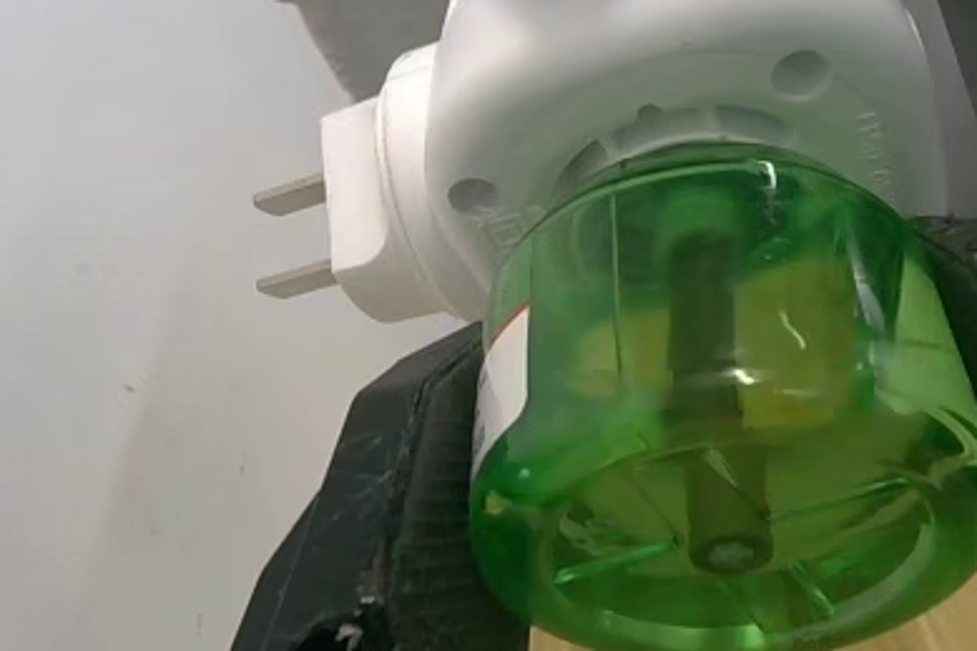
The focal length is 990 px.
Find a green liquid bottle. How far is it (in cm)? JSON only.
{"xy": [737, 456], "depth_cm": 7.1}
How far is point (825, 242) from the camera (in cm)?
7.8
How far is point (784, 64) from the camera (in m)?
0.095
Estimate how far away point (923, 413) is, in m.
0.069
